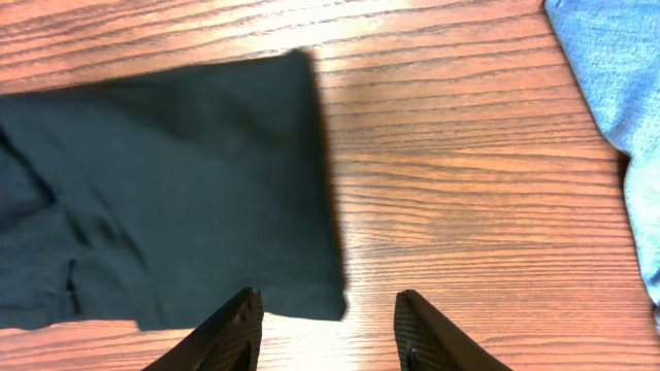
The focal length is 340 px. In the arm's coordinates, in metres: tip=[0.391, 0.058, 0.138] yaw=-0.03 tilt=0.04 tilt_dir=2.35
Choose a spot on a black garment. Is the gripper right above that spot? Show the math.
Black garment: pixel (166, 211)
Going straight down, the gripper lands at: (335, 153)
Offset right in the picture ≈ -0.127 m
Offset up in the picture ≈ -0.049 m
Picture right, in the arm's axes = (cos(yaw), sin(yaw)) = (cos(-0.03), sin(-0.03)) = (1.000, -0.030)
Picture up, in the arm's axes = (-sin(yaw), cos(yaw)) = (0.030, 1.000)
Move = offset right · picture right + offset up · picture up = -0.127 · (1.000, -0.030) + (-0.049) · (0.030, 1.000) = (-0.128, -0.045) m
Target = tip + move = (0.391, 0.058) + (-0.128, -0.045) = (0.263, 0.013) m
Length of the move = √((-0.128)² + (-0.045)²) = 0.136 m
Lined up (within 0.02 m)? 0.136 ≥ 0.02, so no
